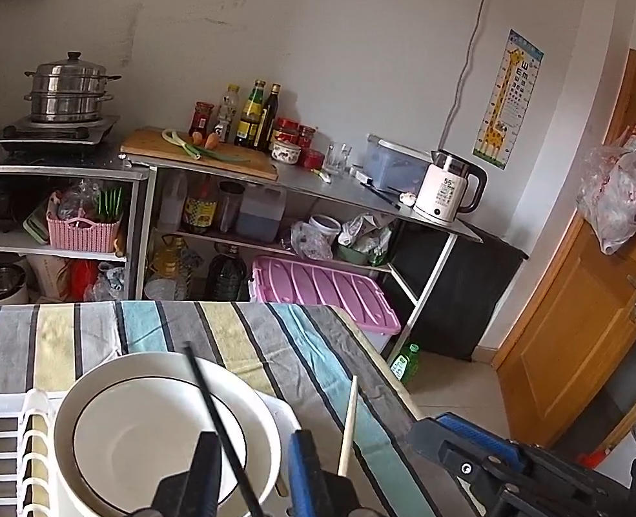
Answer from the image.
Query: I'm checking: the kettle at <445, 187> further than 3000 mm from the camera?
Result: nope
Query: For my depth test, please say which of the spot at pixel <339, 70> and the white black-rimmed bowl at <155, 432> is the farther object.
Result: That's the spot at pixel <339, 70>.
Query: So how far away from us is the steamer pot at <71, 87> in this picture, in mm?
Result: Around 918 mm.
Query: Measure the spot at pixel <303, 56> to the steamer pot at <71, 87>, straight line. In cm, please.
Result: Looks like 82.0 cm.
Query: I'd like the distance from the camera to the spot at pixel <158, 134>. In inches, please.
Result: 46.3 in or so.
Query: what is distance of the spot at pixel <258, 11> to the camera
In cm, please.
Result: The camera is 125.2 cm from the spot at pixel <258, 11>.
